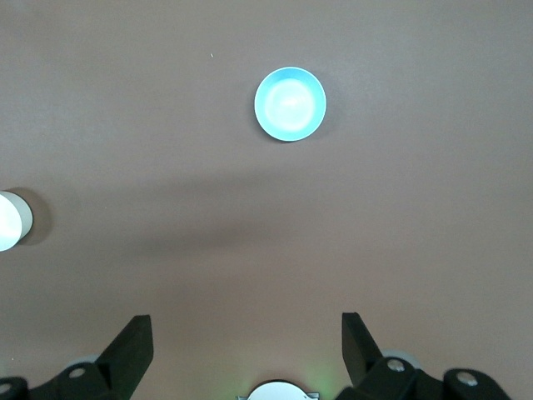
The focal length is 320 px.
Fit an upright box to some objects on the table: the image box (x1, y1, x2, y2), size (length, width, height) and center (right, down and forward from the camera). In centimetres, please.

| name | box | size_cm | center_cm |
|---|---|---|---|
| light blue bowl | [255, 67, 326, 142] | [12.2, 12.1, 1.6] | [4.2, -16.8, 57.1] |

